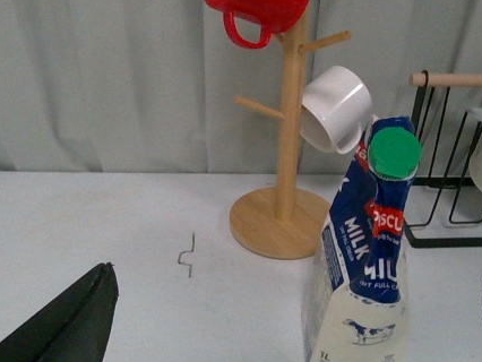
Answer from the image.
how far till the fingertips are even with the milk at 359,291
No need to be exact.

5 in

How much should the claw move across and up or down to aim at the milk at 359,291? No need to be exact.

2 in right, then 6 in down

